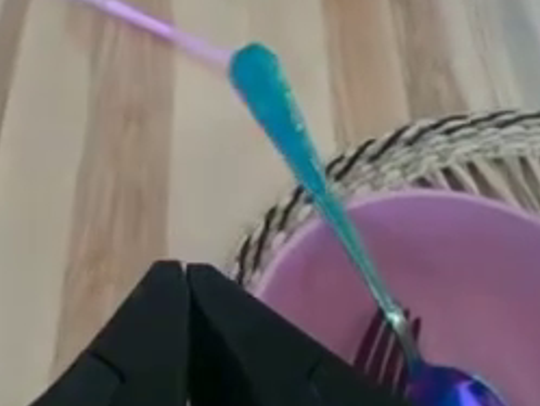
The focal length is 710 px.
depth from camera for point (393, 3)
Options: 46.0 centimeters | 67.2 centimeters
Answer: 46.0 centimeters
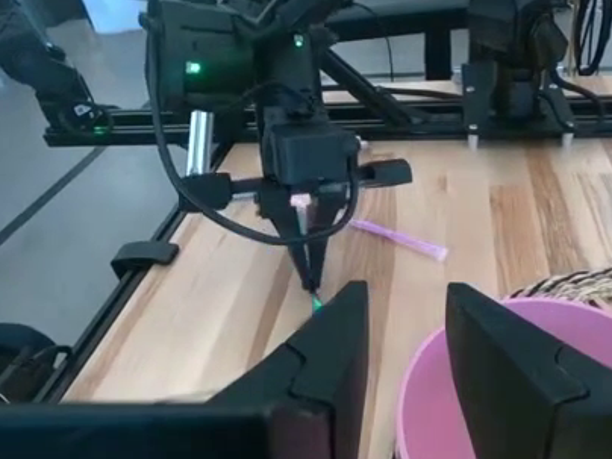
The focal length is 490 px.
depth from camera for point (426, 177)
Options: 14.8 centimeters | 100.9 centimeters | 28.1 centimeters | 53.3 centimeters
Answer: 53.3 centimeters
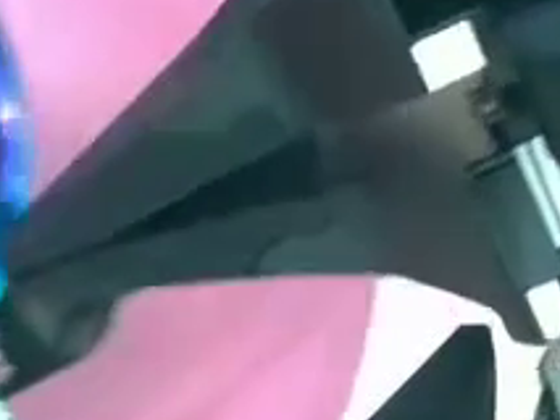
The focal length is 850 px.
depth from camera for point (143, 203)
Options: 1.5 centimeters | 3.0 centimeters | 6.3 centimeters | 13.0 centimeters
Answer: 13.0 centimeters
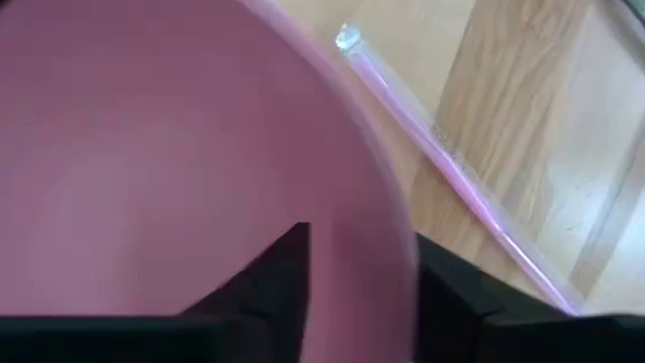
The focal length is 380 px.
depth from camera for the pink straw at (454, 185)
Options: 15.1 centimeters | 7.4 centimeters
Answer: 15.1 centimeters
